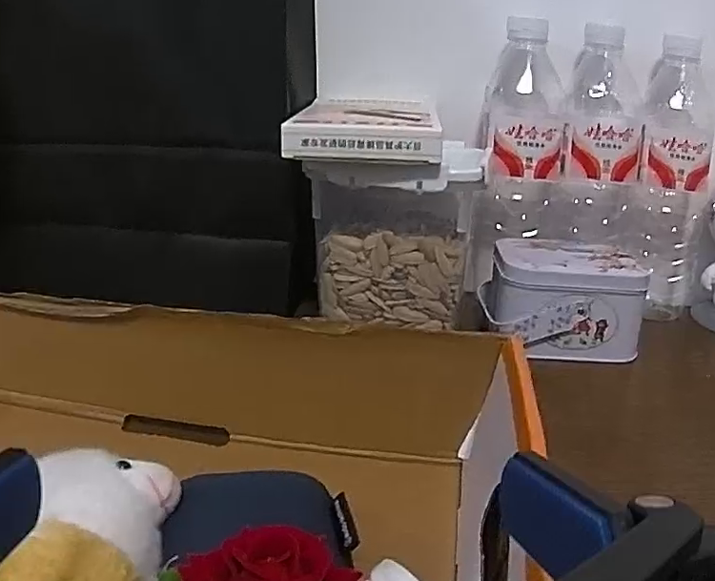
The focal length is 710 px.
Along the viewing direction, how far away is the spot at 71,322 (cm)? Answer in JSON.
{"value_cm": 34.6}
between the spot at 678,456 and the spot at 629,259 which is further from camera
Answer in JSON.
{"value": "spot at 629,259"}
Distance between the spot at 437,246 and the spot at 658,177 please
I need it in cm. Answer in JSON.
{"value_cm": 19.6}
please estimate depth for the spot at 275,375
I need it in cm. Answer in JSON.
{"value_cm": 33.9}
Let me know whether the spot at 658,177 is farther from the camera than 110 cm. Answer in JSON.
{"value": false}
